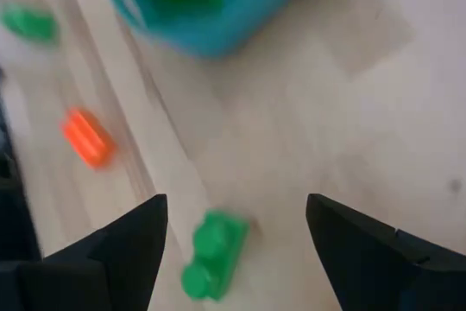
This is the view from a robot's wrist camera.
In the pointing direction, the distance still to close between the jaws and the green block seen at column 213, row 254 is 3 in.
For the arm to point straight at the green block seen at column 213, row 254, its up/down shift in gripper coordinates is 3 in down.
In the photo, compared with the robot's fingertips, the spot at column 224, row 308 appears lower.
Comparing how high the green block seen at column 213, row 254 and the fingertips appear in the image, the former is lower.
